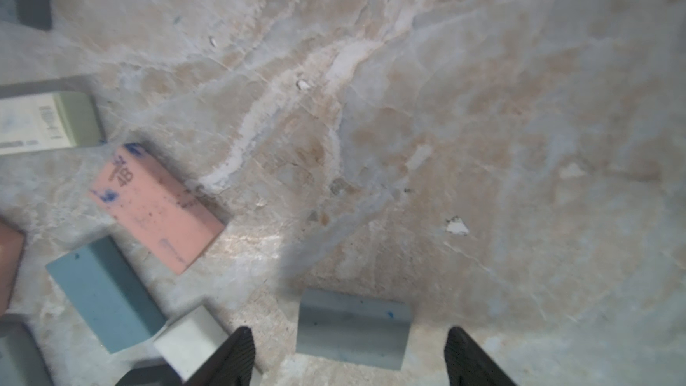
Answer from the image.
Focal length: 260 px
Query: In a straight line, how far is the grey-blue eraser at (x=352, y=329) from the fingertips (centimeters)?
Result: ~0.8 centimeters
